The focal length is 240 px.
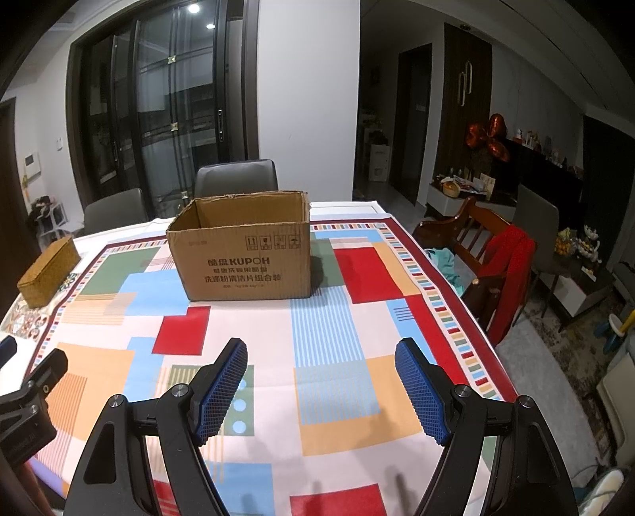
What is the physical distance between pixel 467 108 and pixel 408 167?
3.914 ft

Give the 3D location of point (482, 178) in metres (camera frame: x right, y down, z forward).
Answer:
(1.748, -1.029, 2.094)

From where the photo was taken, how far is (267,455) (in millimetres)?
219

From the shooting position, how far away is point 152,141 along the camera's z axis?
120.2cm

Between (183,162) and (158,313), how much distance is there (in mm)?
1429

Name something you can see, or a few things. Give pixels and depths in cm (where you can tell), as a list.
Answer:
- red garment [510, 274]: 53.6 cm
- wooden chair [460, 234]

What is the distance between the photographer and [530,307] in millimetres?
1414

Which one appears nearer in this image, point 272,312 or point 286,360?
point 286,360

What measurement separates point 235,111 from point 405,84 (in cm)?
259.1

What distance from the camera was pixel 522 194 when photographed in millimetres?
1018

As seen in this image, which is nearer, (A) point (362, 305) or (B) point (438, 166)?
(A) point (362, 305)

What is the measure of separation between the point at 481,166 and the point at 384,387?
9.213ft

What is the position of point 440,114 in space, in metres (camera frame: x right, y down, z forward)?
(1.211, -1.617, 1.878)

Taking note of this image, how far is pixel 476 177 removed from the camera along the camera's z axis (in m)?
2.176

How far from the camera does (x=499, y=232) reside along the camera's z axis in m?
0.631

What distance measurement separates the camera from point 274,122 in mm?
1213

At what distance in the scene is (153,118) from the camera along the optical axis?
1.103 m

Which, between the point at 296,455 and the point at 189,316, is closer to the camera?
the point at 296,455
